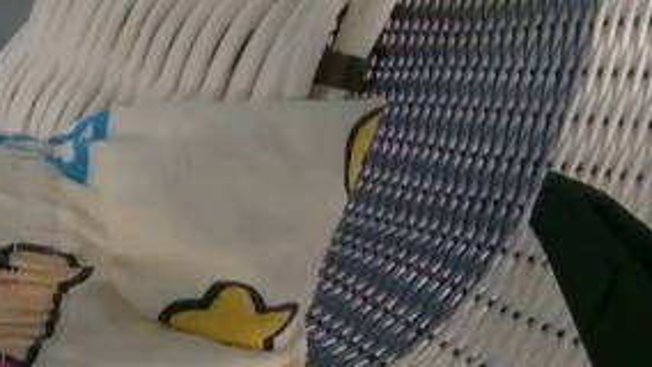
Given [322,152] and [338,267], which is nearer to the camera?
[322,152]

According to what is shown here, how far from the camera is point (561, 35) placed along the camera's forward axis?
0.519 m

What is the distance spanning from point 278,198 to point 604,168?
1.243 ft

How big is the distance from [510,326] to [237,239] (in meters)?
0.332

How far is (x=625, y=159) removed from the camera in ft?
1.514

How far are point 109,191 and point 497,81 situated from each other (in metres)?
0.452

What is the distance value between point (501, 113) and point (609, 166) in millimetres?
84

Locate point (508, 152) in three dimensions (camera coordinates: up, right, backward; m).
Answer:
(0.019, 0.114, -0.505)

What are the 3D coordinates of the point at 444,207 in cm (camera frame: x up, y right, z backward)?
(-1.6, 7.5, -50.8)

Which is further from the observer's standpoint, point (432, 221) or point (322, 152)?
point (432, 221)

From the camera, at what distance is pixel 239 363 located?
128 mm

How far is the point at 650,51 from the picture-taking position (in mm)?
483

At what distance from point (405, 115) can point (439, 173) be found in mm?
63

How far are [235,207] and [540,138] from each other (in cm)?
40.6

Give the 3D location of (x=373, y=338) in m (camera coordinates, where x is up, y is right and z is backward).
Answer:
(-0.090, 0.026, -0.437)

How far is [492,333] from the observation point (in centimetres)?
42.4

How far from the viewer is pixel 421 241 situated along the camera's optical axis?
49.5 centimetres

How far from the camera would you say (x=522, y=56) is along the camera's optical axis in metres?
0.531

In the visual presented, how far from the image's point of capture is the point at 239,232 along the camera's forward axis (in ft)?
0.398

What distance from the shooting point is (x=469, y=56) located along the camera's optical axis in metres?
0.556
